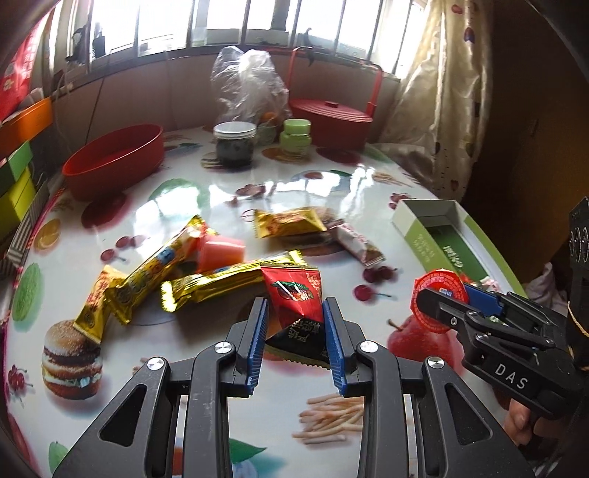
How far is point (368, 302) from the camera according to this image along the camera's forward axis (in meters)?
0.208

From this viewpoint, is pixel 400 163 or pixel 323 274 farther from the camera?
pixel 400 163

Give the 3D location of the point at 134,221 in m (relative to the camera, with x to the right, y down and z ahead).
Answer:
(-0.202, -0.033, 0.236)

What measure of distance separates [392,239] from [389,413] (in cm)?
25.6

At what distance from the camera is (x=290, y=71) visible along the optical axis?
0.395m

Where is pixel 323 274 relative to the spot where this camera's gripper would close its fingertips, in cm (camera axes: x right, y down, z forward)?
(3.1, -0.7, 9.3)

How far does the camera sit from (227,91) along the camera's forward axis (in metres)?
0.377

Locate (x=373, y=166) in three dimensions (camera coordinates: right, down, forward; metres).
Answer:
(0.166, -0.165, 0.425)

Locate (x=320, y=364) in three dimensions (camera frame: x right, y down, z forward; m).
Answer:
(0.015, 0.061, 0.106)

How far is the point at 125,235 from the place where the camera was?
0.718 ft

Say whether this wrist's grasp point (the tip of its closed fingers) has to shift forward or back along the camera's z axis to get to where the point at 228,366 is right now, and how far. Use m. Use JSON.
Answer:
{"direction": "back", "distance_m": 0.057}

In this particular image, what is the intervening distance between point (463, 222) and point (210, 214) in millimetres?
394

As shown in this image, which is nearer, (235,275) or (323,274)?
(235,275)

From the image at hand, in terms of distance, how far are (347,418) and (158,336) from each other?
166 millimetres

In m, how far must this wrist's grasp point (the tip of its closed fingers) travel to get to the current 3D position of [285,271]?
0.021

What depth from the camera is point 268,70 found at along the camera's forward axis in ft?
1.178

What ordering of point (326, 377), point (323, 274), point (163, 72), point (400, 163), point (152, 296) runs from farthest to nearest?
point (400, 163) > point (163, 72) > point (323, 274) > point (152, 296) > point (326, 377)

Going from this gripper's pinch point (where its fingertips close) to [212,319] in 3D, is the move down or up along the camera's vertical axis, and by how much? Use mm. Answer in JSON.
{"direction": "down", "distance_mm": 26}

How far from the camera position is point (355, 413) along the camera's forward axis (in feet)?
0.443

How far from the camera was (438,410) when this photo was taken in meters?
0.043

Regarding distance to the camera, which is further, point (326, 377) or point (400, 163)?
point (400, 163)

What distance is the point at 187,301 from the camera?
0.595ft

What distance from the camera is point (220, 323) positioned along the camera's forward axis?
0.174 metres

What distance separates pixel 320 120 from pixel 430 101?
52.8 cm

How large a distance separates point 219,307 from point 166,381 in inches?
4.93

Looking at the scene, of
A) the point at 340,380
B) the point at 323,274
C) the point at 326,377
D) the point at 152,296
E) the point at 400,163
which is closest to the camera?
the point at 340,380

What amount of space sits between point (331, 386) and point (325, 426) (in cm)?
3.4
